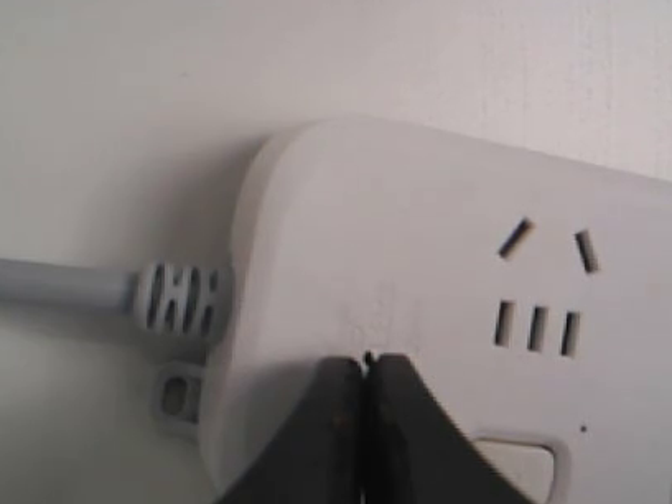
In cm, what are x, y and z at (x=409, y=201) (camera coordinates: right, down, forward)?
(1.2, -0.8, 12.9)

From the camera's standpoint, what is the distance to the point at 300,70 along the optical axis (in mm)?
151

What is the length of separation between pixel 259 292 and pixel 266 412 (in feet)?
0.060

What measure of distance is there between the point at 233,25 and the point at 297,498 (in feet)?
0.314

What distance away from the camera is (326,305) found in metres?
0.127

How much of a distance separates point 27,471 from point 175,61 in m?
0.076

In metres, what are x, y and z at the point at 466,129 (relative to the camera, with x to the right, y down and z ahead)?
(0.026, -0.024, 0.160)

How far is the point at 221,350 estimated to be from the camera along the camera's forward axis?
131 mm

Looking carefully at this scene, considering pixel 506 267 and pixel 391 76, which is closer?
pixel 506 267

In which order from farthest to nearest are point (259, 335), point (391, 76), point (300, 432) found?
point (391, 76)
point (259, 335)
point (300, 432)

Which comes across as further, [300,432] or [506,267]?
[506,267]

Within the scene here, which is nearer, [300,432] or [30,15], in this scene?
[300,432]

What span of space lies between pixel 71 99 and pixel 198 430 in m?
0.062

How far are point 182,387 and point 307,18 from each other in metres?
0.072

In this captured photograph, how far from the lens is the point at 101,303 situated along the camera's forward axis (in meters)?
0.133

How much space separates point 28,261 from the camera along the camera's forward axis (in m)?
0.143

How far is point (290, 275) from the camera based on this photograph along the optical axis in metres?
0.125

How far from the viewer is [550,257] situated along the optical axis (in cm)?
13.5

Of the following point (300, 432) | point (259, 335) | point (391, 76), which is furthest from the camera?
point (391, 76)

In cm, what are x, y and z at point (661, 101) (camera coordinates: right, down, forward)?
(6.9, -3.2, 17.0)

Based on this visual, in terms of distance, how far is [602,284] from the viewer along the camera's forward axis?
0.137m

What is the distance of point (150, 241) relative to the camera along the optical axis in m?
0.147
